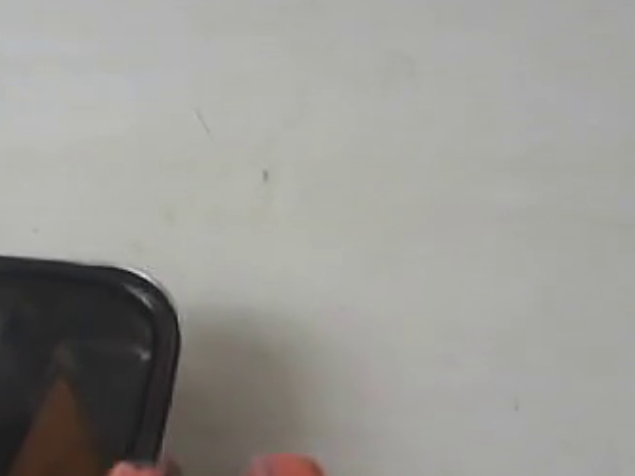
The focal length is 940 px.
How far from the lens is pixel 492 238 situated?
0.508 m

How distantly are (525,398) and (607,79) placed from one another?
20.9 cm

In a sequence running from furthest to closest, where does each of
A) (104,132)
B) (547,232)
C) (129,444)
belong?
(104,132) → (547,232) → (129,444)

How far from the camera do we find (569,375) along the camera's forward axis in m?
0.465

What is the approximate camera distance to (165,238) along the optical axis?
511 millimetres

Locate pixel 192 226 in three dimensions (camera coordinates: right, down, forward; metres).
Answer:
(-0.069, -0.006, 0.515)

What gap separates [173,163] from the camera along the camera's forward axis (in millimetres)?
539

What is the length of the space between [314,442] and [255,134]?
0.191 metres

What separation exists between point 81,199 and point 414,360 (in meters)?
0.206

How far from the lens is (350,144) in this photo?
0.544 meters

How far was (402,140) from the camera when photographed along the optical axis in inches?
21.45

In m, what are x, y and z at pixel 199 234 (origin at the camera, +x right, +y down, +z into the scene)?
(-0.064, -0.002, 0.511)

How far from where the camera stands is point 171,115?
1.831ft

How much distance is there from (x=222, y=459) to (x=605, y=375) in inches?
7.32

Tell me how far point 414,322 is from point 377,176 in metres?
0.093

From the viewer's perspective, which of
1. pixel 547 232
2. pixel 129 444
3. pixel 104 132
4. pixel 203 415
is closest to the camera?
pixel 129 444

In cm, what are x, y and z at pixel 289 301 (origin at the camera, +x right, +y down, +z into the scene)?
(-1.4, 3.3, 48.8)

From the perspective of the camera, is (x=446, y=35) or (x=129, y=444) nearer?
(x=129, y=444)

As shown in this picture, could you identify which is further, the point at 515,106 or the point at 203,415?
the point at 515,106

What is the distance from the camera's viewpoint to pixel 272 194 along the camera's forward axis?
526 mm

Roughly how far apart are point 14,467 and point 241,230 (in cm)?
19.1

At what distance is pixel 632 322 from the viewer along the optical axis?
0.481m

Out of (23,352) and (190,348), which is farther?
(190,348)
